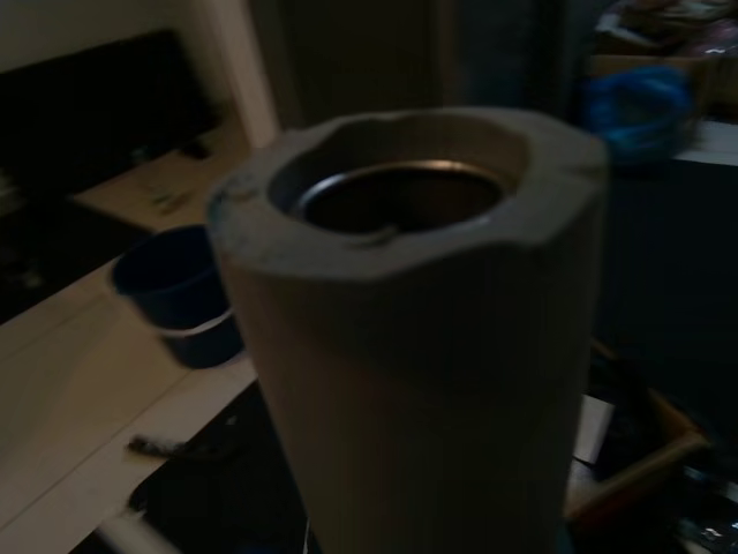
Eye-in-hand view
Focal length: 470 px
How far away from the viewer does pixel (451, 72) sit? (in centimetres)
Answer: 105.5 centimeters
If I drew a straight line from pixel (451, 72) to pixel (429, 305), how long would it be? (in centimetres)
Answer: 108.2 centimeters
What's the distance between pixel (437, 256) and pixel (452, 418)? (in centimetres)
Answer: 5.2 centimeters
If I'm looking through this camera, how far away is pixel (514, 283)? (in centimetres)
Answer: 8.9 centimeters
depth from camera for pixel (519, 386)
(in centimetres)
Answer: 10.3 centimeters
what depth is pixel (419, 272) at
(in centimetres)
Answer: 8.3 centimeters
Which one's further back, pixel (429, 305) or pixel (452, 418)?
Answer: pixel (452, 418)
